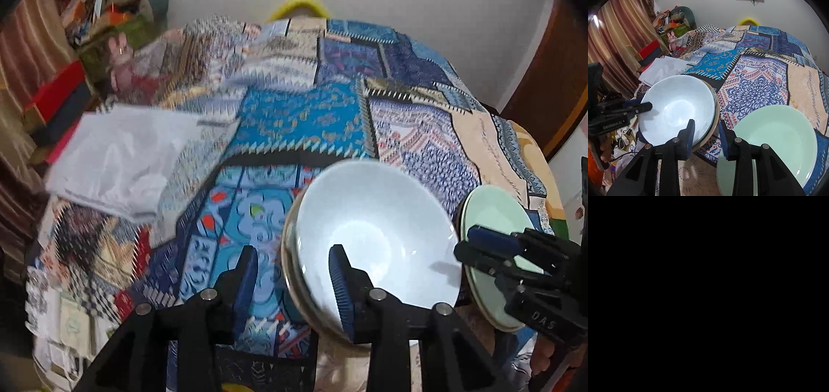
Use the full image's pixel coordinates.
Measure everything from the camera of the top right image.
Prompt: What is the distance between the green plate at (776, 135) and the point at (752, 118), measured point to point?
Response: around 58 millimetres

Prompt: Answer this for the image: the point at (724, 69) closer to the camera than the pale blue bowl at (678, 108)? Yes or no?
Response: no

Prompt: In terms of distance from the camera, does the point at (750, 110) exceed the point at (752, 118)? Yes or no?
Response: yes

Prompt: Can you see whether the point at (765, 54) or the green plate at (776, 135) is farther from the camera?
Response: the point at (765, 54)

